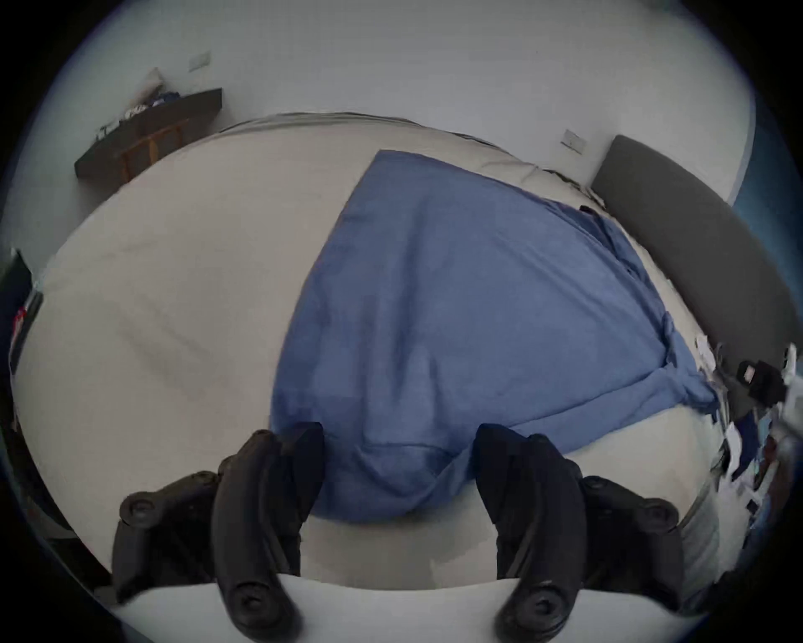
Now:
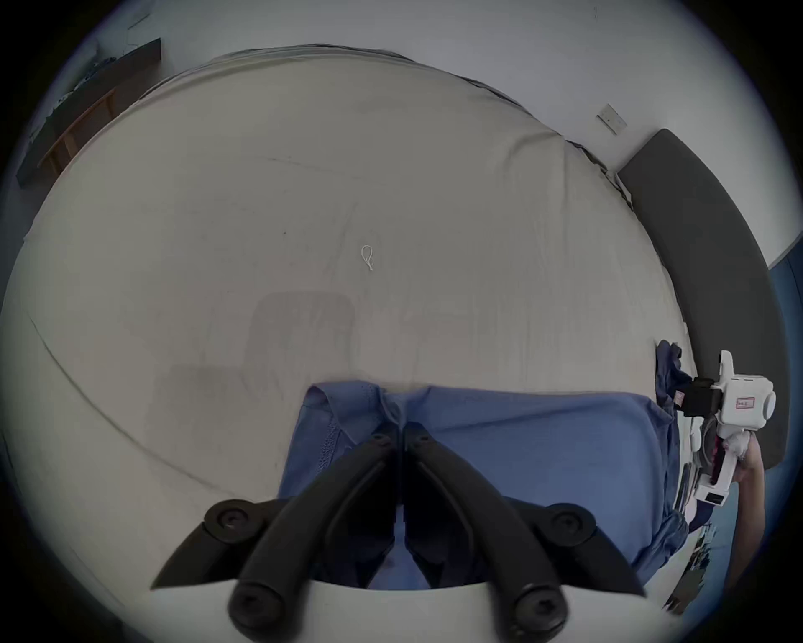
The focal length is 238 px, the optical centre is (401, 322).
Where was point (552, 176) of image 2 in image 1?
[520, 178]
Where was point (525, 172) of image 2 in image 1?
[500, 174]
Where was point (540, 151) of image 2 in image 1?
[513, 169]
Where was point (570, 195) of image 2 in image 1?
[533, 187]
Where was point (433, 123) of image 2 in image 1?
[444, 153]
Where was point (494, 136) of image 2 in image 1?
[480, 160]
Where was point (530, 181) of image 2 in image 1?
[503, 177]
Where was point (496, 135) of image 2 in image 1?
[481, 160]
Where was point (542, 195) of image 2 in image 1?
[510, 182]
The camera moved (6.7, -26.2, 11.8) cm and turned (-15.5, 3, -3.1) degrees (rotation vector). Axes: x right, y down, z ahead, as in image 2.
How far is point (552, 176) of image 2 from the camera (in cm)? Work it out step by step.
In image 1: (520, 178)
Lens distortion: too large to triangulate
Estimated depth ≈ 31.6 cm
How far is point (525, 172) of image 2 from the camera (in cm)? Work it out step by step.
In image 1: (500, 174)
Lens distortion: too large to triangulate
Estimated depth ≈ 27.4 cm
